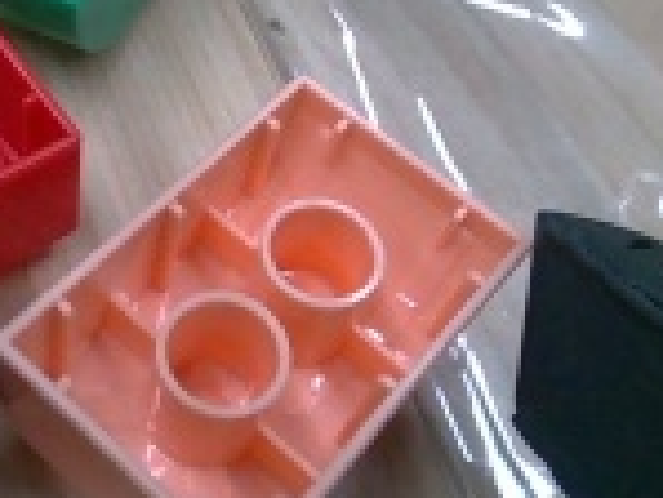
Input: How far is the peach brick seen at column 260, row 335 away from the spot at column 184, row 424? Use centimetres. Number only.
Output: 1.2
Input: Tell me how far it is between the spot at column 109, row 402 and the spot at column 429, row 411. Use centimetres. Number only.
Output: 4.3
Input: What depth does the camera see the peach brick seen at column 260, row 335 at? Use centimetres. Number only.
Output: 9.5
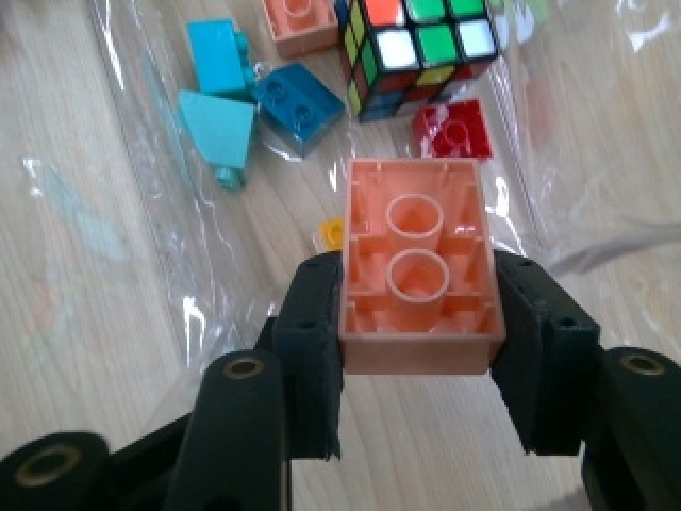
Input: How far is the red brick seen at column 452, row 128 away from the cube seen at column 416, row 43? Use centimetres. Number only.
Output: 5.4
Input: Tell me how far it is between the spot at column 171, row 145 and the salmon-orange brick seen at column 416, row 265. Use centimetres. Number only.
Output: 17.7
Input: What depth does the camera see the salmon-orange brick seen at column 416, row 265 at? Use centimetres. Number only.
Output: 9.0
